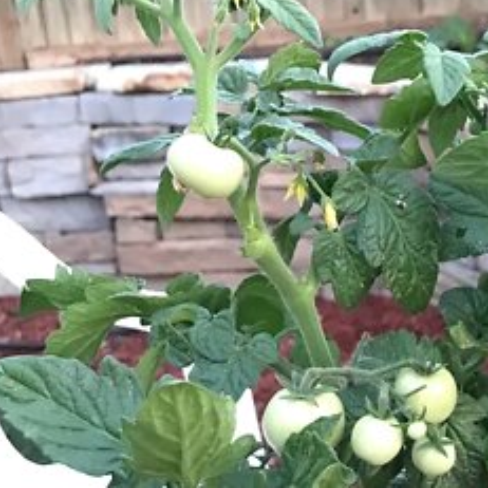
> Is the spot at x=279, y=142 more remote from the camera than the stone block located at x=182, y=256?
nope
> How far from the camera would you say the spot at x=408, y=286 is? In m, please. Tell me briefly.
The camera is 1.52 meters from the spot at x=408, y=286.
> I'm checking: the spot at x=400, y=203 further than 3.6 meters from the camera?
nope
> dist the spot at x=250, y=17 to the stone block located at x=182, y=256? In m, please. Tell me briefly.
Straight line: 1.48 meters.
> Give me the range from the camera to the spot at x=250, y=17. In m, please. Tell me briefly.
I'd say 1.50 meters.
